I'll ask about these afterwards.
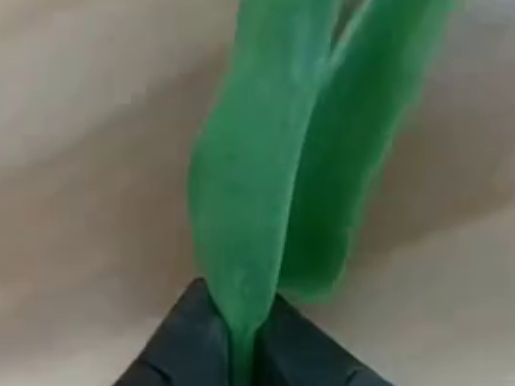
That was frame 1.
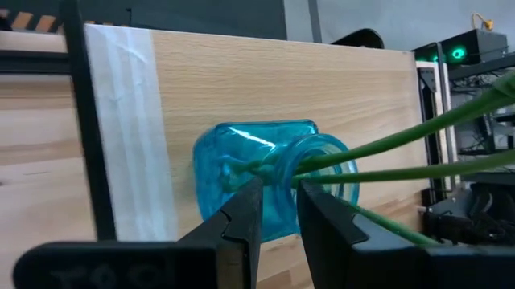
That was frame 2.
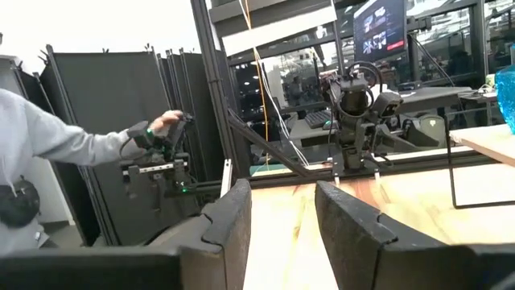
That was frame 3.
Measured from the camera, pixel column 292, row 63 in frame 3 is 390.4 cm away.
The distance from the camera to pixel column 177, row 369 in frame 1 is 7.1 cm.
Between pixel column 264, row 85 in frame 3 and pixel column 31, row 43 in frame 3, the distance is 266.4 cm.
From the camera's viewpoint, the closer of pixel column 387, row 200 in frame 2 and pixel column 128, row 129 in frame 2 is pixel column 128, row 129 in frame 2.
